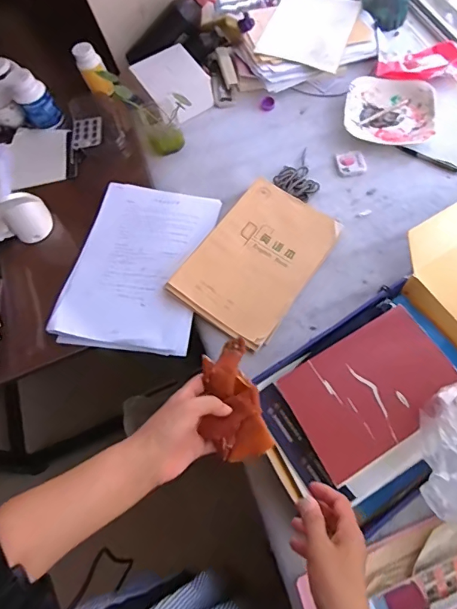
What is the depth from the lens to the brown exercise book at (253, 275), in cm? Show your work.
Edge pixels: (296, 199), (209, 323)
Real size across the line of sight ~ 25.5 cm
Apparent size = sqrt((296 - 209)**2 + (323 - 199)**2) = 151 px
Focal length ~ 440 px
Distance = focal length * real size / apparent size = 440 * 25.5 / 151 = 74.3 cm
